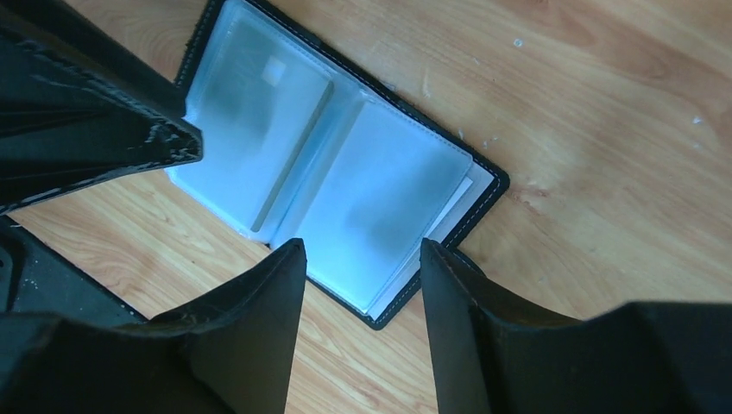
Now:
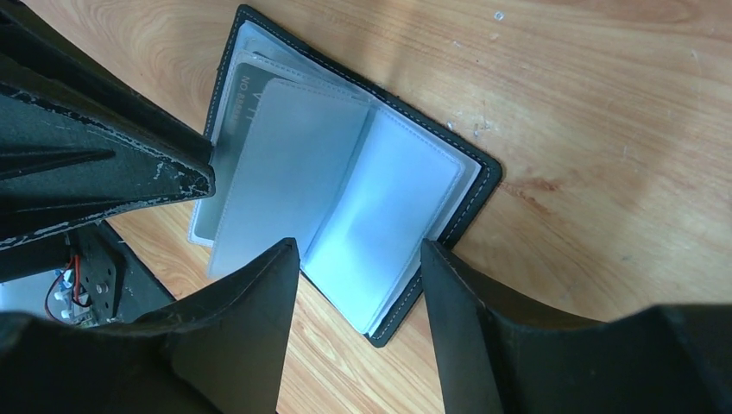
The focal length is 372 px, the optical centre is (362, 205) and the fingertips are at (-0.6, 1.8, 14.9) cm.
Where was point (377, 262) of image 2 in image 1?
[379, 253]
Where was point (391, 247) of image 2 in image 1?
[395, 240]
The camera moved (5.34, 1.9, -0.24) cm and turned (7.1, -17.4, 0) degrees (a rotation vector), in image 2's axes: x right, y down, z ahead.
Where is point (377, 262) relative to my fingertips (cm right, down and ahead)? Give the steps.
In image 1: (379, 253)
Lens distortion: small
With the camera's turn undone = (379, 253) rotated by (-7.1, 17.4, 0) degrees = (500, 306)
Disparity in x = 500 − 377 = 123 px
Pixels from centre = 500 − 362 = 138 px
Depth = (focal length × move right − pixels from centre × move ahead) / disparity = (372 × 5.34 − 138 × (-0.24)) / 123 = (1986.48 − (-33.12)) / 123 = 2019.6 / 123 = 16.4 cm
Right of the camera = (x − centre x) × depth / focal length = (377 − 362) × 16.4 / 372 = 0.7 cm
Down from the camera = (y − centre y) × depth / focal length = (262 − 205) × 16.4 / 372 = 2.5 cm
From the fingertips = (right, down, depth) − fingertips = (0.7, 2.5, 16.4) − (-0.6, 1.8, 14.9) = (1.3, 0.7, 1.5) cm
Between the fingers? maybe
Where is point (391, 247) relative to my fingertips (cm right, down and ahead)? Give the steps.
In image 1: (395, 240)
Lens distortion: small
With the camera's turn undone = (395, 240) rotated by (-7.1, 17.4, 0) degrees = (518, 292)
Disparity in x = 518 − 391 = 127 px
Pixels from centre = 518 − 362 = 156 px
Depth = (focal length × move right − pixels from centre × move ahead) / disparity = (372 × 5.34 − 156 × (-0.24)) / 127 = (1986.48 − (-37.44)) / 127 = 2023.92 / 127 = 15.9 cm
Right of the camera = (x − centre x) × depth / focal length = (391 − 362) × 15.9 / 372 = 1.2 cm
Down from the camera = (y − centre y) × depth / focal length = (247 − 205) × 15.9 / 372 = 1.8 cm
From the fingertips = (right, down, depth) − fingertips = (1.2, 1.8, 15.9) − (-0.6, 1.8, 14.9) = (1.8, 0.0, 1.0) cm
Between the fingers? maybe
